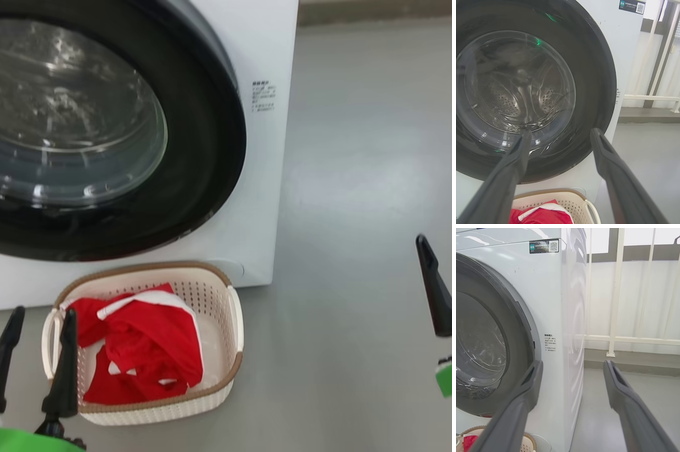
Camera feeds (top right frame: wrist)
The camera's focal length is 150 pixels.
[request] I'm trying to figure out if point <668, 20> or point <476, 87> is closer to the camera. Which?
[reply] point <476, 87>
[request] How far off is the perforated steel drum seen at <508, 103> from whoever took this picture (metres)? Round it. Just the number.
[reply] 0.40
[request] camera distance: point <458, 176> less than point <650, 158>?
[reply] Yes.
